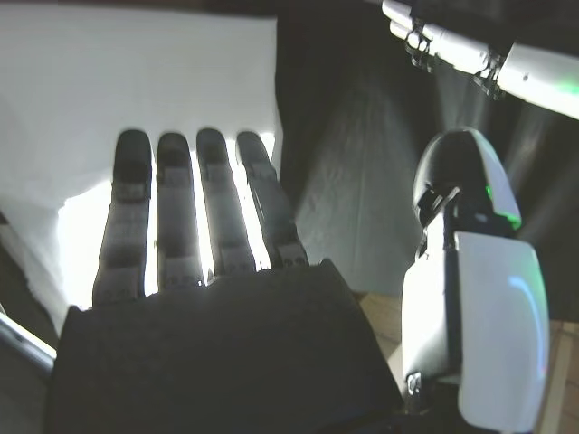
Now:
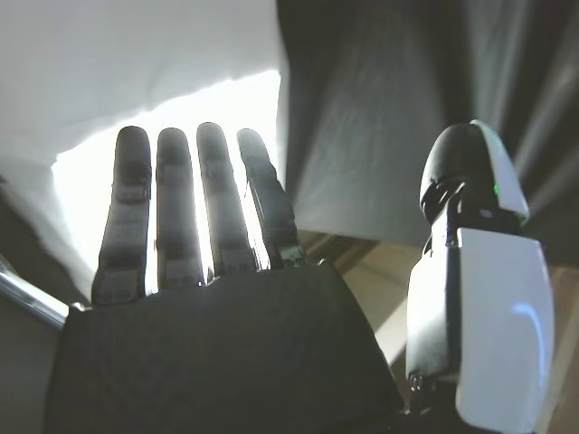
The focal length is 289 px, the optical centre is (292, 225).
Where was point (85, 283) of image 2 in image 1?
hidden
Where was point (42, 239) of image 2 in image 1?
[31, 282]
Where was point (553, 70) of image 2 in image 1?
[512, 139]
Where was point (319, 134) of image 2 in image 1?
[309, 189]
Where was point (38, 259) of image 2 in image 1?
[22, 303]
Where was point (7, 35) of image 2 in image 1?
[38, 94]
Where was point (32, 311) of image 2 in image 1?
[22, 352]
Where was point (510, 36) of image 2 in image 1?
[474, 111]
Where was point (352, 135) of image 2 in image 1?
[339, 191]
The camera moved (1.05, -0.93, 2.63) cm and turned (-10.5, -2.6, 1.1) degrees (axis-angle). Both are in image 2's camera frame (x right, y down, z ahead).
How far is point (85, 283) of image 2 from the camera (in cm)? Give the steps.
Match in image 1: hidden, so can't triangulate
Depth by eye ≈ 66.1 cm
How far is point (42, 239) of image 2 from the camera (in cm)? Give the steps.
Match in image 1: (31, 282)
Lens distortion: too large to triangulate
Depth by eye ≈ 57.6 cm
